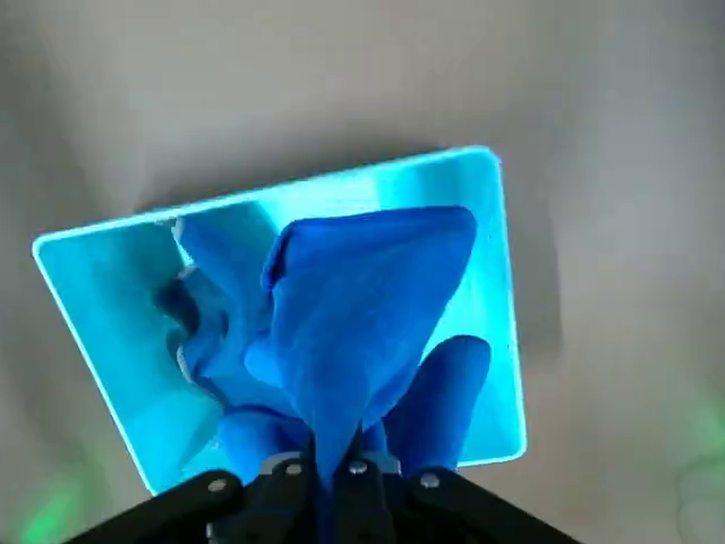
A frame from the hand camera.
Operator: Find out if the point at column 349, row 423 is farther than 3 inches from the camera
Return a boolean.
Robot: true
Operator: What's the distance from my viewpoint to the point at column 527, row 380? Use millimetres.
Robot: 432 millimetres or so.
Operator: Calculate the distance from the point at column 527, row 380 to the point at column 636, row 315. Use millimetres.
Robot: roughly 116 millimetres
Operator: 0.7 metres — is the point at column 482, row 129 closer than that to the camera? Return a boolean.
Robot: true
